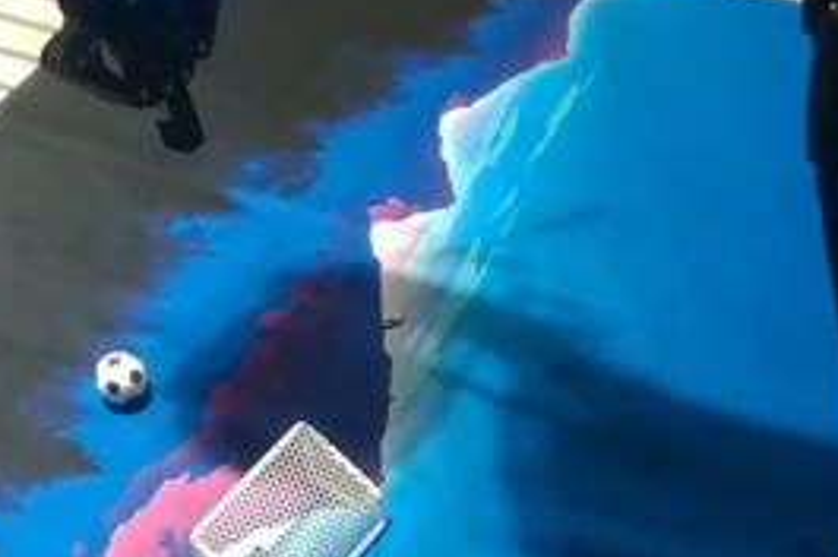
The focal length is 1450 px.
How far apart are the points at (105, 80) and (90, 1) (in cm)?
4.1
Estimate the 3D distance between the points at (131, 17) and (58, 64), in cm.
4.6
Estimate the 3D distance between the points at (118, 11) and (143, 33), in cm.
1.8
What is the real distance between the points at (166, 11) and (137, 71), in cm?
4.1
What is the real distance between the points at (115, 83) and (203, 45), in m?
0.066
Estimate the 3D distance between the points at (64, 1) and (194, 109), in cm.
9.9
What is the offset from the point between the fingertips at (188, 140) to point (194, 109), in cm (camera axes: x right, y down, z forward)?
0.6, -1.4, -1.8
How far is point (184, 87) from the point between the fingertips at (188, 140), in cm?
3.7
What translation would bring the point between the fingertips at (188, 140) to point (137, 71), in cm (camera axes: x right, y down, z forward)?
-2.4, -3.2, -3.3
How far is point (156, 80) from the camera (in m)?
0.790
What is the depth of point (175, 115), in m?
0.811
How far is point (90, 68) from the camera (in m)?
0.753
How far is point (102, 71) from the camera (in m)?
0.760
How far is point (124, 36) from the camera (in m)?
0.767
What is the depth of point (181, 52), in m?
0.798
